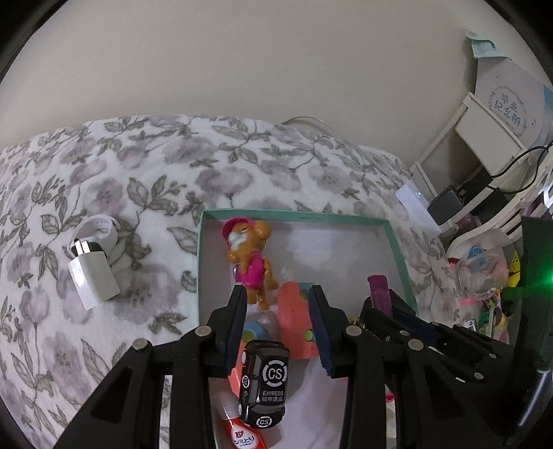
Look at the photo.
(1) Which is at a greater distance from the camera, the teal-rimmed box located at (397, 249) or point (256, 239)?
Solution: the teal-rimmed box located at (397, 249)
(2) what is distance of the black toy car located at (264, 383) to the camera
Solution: 115 millimeters
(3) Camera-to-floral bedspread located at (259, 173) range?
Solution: 273 millimeters
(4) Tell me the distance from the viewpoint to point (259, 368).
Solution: 120 millimeters
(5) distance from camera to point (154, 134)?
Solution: 261 millimeters
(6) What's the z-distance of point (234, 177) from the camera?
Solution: 258 millimeters
